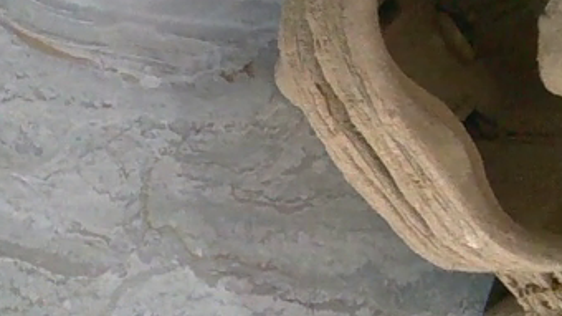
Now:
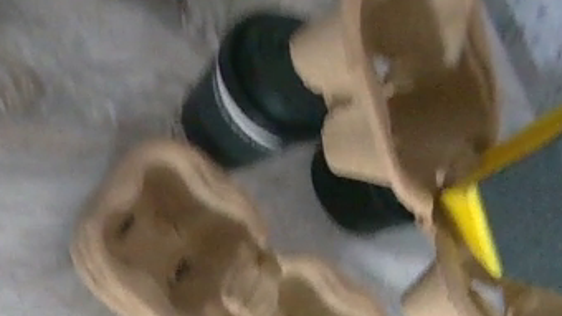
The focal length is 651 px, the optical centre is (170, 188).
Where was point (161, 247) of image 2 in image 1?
[441, 73]
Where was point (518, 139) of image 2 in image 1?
out of view
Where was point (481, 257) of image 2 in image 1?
out of view
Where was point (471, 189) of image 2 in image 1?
out of view
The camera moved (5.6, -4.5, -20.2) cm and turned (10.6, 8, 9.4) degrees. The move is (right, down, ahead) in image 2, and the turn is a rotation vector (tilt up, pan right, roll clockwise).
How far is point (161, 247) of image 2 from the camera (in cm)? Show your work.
Match in image 1: (441, 73)
Lens distortion: small
Corrected for the turn = (441, 73) rotated by (-10.6, -8, -9.4) degrees = (324, 164)
Shift in x = 324 - 161 = 163 px
Pixels from centre = 324 - 170 = 154 px
Depth = (focal length * move right - pixels from centre * move ahead) / shift = (651 * 5.6 - 154 * (-20.2)) / 163 = (3645.6 - (-3110.8)) / 163 = 6756.4 / 163 = 41.5 cm
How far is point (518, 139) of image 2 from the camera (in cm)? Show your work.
Match in image 1: out of view, so can't triangulate
Depth ≈ 25.5 cm
